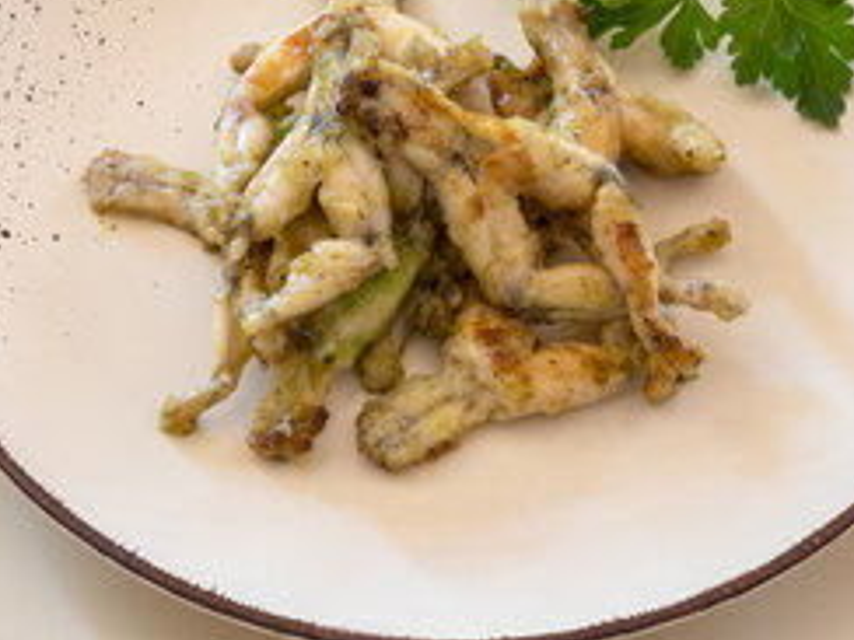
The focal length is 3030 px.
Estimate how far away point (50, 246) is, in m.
0.595
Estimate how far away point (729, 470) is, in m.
0.562
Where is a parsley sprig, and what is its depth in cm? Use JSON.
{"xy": [670, 1], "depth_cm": 61.4}
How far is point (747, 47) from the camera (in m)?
0.612
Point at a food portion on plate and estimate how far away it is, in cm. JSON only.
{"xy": [432, 222], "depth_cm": 58.4}
